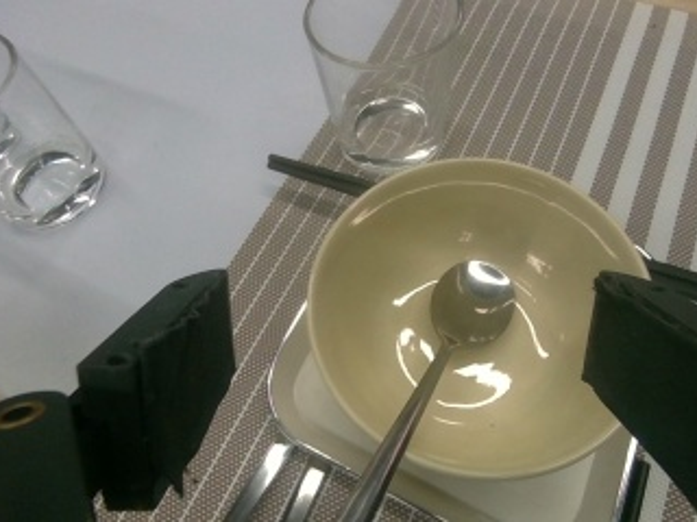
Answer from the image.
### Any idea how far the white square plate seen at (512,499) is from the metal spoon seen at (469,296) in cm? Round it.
9 centimetres

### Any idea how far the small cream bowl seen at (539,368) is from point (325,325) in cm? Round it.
10 centimetres

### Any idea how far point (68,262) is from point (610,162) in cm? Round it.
32 centimetres

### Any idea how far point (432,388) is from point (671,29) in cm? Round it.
30 centimetres

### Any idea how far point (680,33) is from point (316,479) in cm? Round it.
35 centimetres

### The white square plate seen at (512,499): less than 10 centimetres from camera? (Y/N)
N

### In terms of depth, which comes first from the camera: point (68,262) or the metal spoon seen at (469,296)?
The metal spoon seen at (469,296)

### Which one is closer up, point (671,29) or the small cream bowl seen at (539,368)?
The small cream bowl seen at (539,368)

